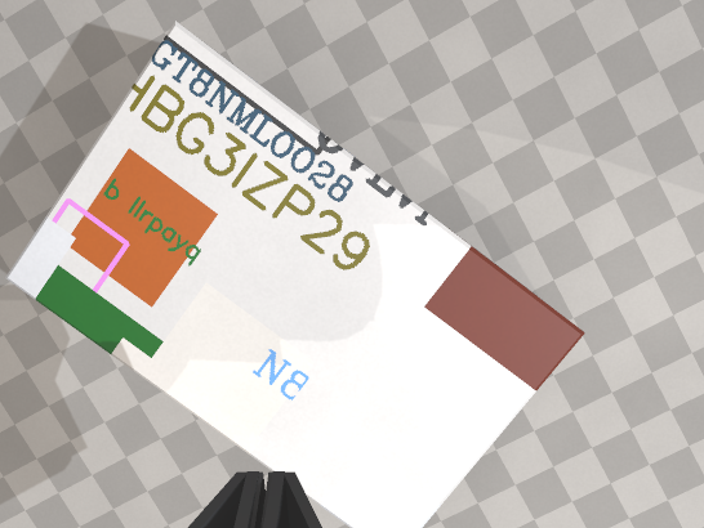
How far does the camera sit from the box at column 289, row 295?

14 centimeters

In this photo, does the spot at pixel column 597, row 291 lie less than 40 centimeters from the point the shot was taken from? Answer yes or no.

yes

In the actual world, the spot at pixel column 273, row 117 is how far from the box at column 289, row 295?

4 centimeters

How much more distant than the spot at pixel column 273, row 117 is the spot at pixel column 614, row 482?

5 centimeters

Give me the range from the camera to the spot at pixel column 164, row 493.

20 centimeters

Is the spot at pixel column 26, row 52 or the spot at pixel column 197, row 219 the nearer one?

the spot at pixel column 197, row 219

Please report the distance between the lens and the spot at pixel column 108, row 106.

19 centimeters

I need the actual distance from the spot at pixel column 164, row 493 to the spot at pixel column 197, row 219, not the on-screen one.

10 centimeters

